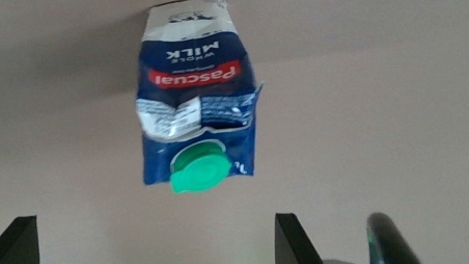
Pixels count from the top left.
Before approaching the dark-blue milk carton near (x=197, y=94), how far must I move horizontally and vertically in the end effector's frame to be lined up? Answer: Right by 0.019 metres, then up by 0.043 metres.
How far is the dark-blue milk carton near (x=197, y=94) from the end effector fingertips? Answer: 0.074 metres.
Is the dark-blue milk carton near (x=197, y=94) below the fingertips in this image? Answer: No.
